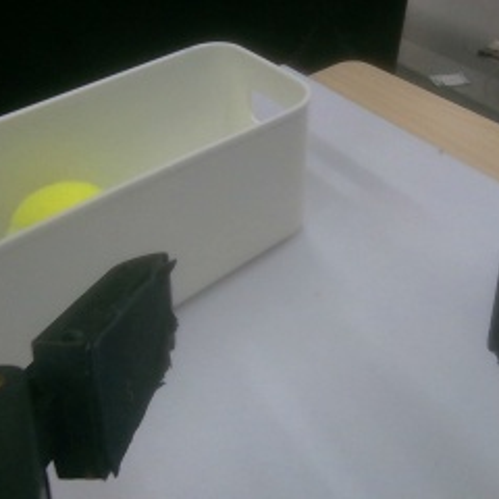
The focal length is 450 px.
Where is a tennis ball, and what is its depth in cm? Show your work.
Position in the image: (59, 196)
Endpoints: (11, 219), (87, 183)
Size in pixels = √((87 − 11)² + (219 − 183)²) = 84 px
Actual size ≈ 4.4 cm
Distance from the camera = focal length × actual size ÷ size in pixels = 450 × 4.4 ÷ 84 = 23.6 cm
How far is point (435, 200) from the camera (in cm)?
31.0
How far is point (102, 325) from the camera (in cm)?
6.4
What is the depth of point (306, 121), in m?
0.234
